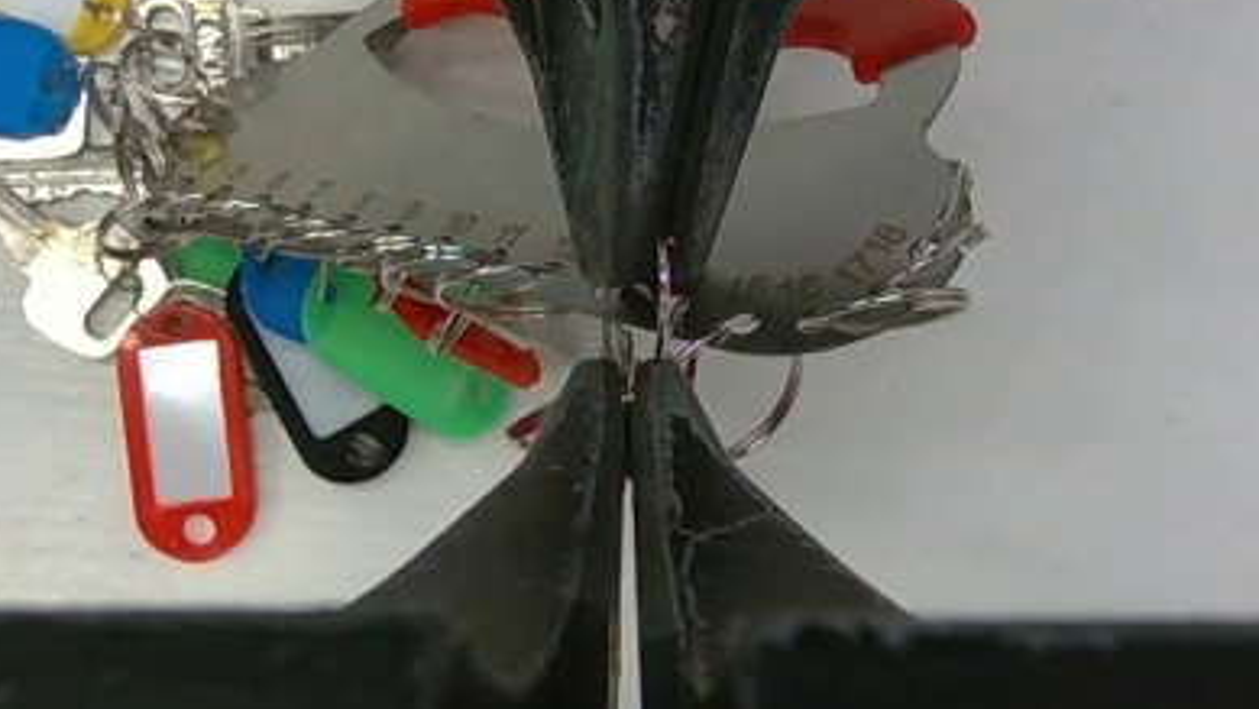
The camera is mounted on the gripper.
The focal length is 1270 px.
> Across the image, toward the red tag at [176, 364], which way does the red curved plastic grip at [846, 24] need to go? Left or right?
left
> For reaching the red tag, does the red curved plastic grip go up or down in the picture?
down
> The red tag wider than 1cm?
yes
